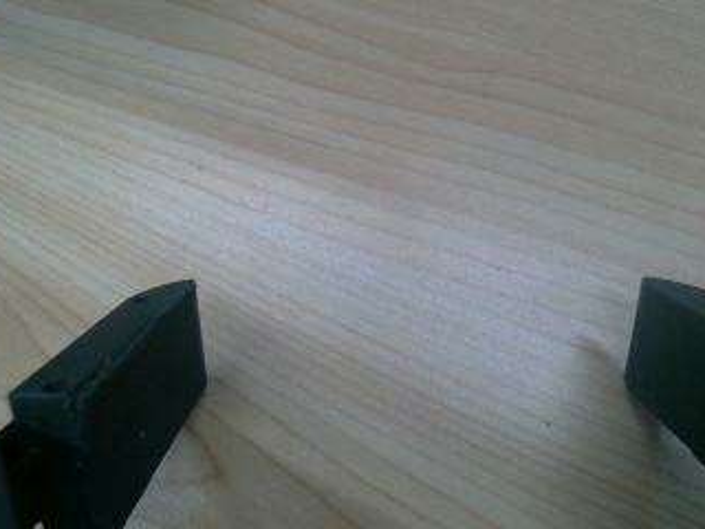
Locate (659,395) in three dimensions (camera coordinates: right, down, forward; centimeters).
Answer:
(5.2, 2.2, 7.9)

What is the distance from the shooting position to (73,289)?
119mm

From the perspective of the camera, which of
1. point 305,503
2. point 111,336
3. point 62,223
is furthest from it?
point 62,223

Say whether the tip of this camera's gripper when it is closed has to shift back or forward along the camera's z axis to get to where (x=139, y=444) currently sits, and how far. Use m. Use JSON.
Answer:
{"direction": "back", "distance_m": 0.046}

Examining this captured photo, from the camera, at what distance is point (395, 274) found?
11.8 centimetres

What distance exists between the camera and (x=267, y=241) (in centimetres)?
12.3

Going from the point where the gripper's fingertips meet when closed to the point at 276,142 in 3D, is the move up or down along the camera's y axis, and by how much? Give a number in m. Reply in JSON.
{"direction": "up", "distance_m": 0.043}

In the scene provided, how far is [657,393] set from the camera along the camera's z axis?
0.260ft

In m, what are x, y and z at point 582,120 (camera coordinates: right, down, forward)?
(0.068, -0.042, 0.138)

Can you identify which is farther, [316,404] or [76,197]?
[76,197]

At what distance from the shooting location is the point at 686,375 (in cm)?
7.3

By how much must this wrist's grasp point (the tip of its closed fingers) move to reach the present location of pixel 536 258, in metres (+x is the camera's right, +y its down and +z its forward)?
(0.034, -0.008, 0.006)

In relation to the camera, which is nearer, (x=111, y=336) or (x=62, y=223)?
(x=111, y=336)

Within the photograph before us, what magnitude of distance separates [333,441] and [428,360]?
2.7 cm

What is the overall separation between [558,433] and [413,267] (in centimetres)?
4.9

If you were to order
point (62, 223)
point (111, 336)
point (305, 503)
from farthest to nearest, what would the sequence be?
1. point (62, 223)
2. point (305, 503)
3. point (111, 336)

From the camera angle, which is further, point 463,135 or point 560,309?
point 463,135

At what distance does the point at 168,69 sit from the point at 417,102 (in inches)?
3.20

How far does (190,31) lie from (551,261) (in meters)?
0.139

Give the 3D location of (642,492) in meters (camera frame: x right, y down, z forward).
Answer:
(0.058, 0.045, 0.093)

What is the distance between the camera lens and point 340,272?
11.9 cm

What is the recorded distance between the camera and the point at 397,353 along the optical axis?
108 millimetres

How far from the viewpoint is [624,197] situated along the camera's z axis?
0.126 meters

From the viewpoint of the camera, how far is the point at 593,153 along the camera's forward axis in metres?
0.133

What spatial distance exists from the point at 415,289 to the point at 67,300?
8.4 cm

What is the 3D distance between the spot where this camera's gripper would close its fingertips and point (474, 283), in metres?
0.018
